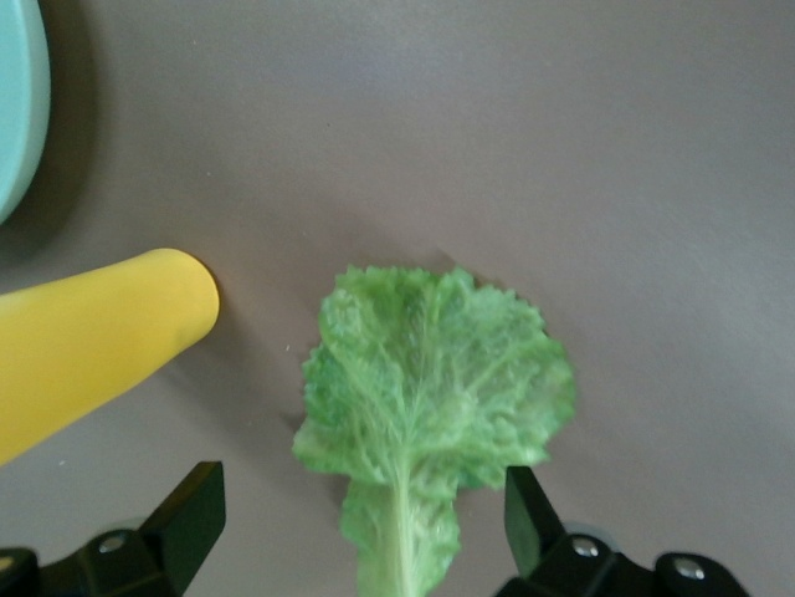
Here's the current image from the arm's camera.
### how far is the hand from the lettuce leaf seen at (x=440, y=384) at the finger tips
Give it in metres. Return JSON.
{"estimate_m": 0.051}

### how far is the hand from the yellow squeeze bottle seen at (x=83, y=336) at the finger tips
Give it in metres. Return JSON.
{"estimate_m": 0.105}

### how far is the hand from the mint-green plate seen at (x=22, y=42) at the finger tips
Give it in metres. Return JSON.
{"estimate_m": 0.204}

